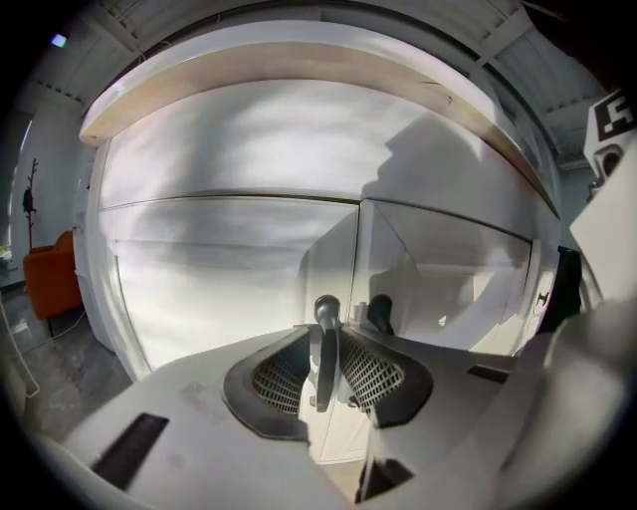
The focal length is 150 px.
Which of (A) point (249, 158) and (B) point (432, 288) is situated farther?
(B) point (432, 288)

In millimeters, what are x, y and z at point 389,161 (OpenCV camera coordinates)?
(48, -64, 89)

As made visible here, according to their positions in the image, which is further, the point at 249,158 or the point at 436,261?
the point at 436,261

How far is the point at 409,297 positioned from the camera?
0.103m

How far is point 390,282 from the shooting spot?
0.100 m

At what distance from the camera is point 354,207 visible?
9.4 cm

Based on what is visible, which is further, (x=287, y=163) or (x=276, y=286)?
(x=276, y=286)

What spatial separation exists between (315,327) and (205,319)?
78 mm

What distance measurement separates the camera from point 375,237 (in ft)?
0.312

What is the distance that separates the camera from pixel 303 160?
0.077 m

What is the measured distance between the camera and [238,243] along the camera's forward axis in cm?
9.2

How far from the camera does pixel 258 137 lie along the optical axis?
69mm

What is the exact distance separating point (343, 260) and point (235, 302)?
0.271 ft

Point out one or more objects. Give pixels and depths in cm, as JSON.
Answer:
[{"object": "dark upright bar handle", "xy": [326, 315], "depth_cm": 9.9}, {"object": "white cabinet door", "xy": [228, 289], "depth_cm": 9.6}]

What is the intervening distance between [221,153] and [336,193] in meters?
0.075

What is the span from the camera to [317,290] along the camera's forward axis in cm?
9.9

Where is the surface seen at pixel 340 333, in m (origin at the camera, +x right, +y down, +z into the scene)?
(0.013, 0.052, 0.092)

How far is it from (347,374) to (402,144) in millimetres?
164
